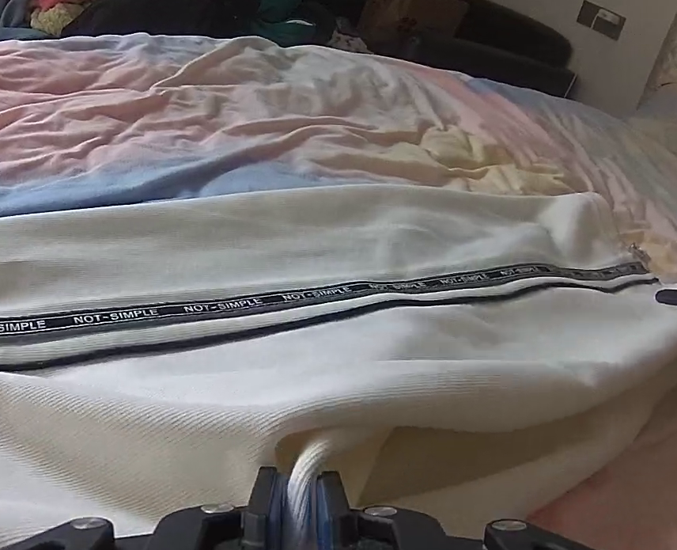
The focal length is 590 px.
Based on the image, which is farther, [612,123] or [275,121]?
[612,123]

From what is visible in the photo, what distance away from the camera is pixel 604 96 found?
1.76 meters

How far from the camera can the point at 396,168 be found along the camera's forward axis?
0.60 meters

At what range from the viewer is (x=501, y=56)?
1541mm

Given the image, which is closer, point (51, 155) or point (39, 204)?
point (39, 204)

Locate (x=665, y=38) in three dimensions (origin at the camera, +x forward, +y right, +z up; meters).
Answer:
(1.460, 0.966, 0.725)

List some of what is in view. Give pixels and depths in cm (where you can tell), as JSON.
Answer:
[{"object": "white zip-up jacket", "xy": [139, 409]}, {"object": "rumpled pastel bedspread", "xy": [60, 124], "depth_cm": 47.3}]

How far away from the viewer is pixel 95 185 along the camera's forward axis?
40.5cm

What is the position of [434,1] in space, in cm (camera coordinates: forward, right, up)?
(181.2, 32.5, 91.7)

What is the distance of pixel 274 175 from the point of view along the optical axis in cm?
48.7

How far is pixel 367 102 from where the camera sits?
75.2cm

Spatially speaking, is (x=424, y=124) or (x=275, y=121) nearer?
(x=275, y=121)

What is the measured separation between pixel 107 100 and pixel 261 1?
1083 mm

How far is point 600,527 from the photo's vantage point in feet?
0.88

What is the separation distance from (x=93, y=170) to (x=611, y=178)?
76.5 cm

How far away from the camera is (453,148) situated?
0.71 metres

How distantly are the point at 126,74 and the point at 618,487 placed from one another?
0.60 metres

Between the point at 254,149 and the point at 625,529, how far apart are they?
0.42m
